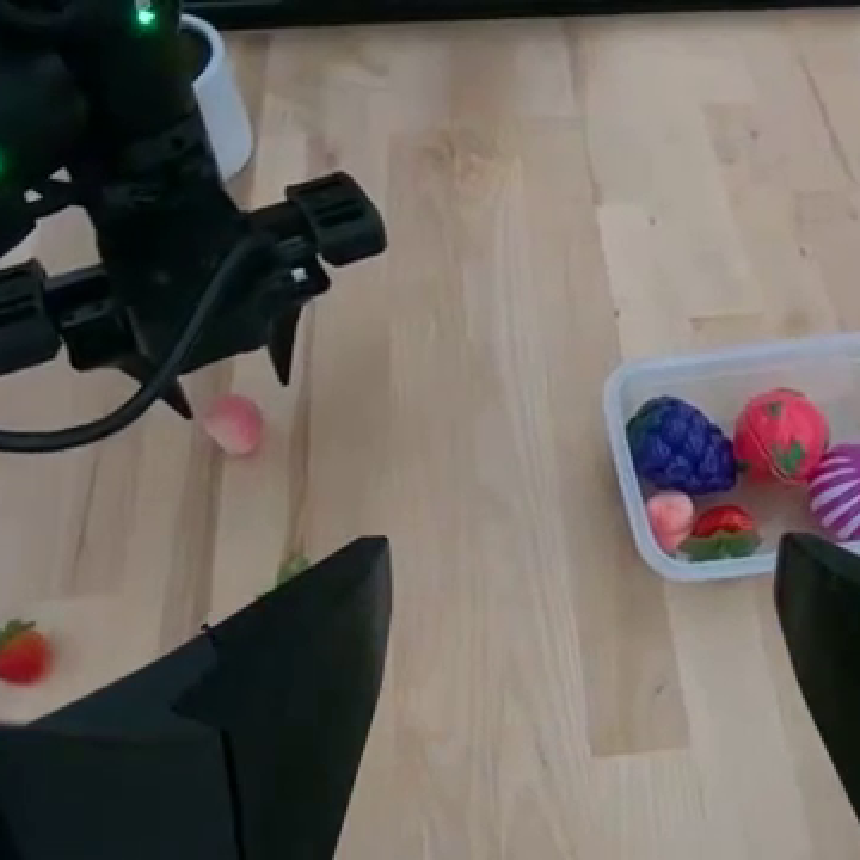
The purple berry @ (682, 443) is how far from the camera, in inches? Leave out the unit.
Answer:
15.6
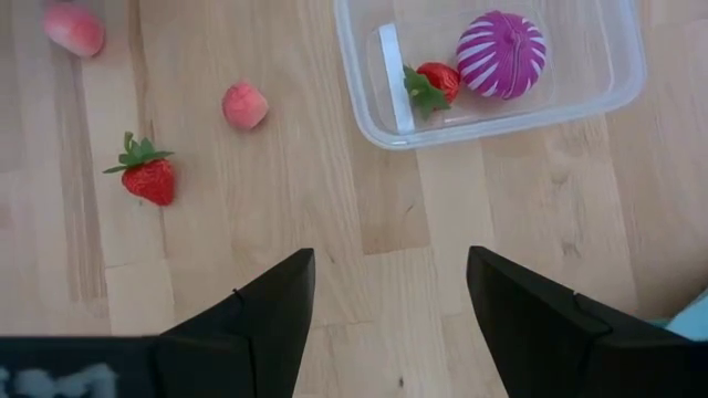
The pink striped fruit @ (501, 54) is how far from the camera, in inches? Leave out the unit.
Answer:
8.6
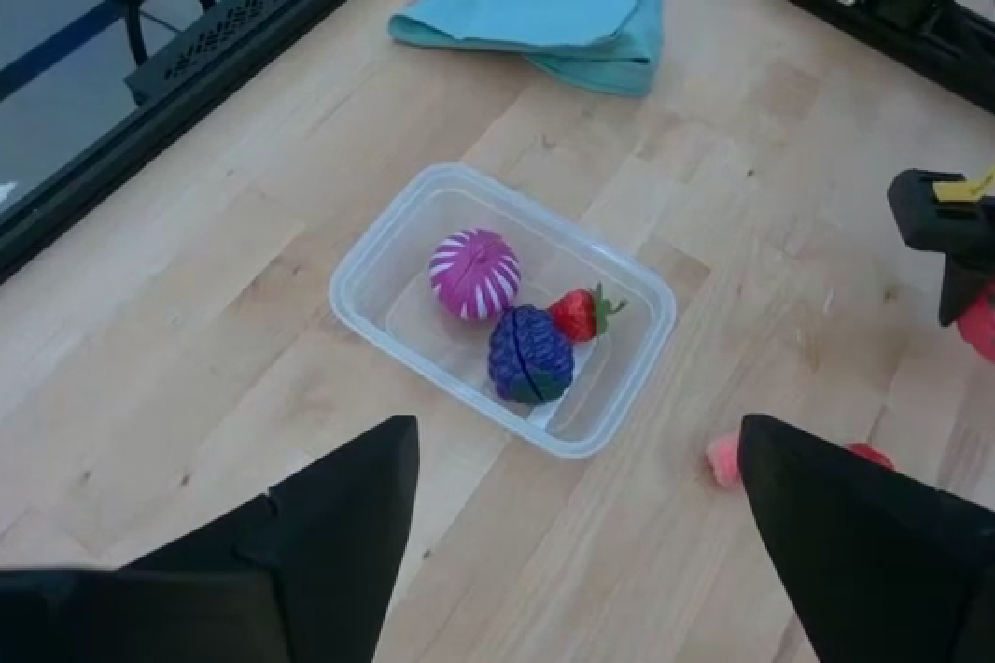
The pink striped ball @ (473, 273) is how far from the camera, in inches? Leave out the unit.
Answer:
13.7
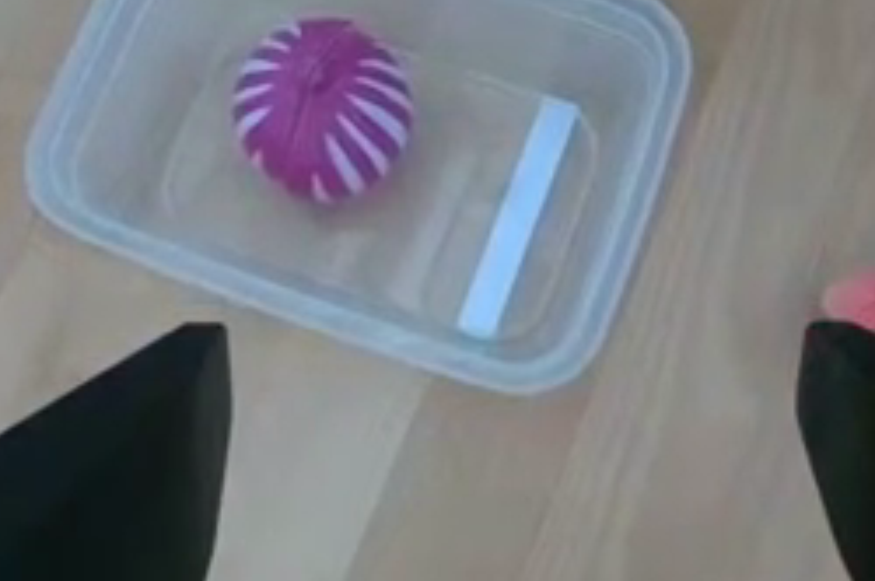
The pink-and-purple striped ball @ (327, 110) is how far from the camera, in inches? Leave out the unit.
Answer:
13.0
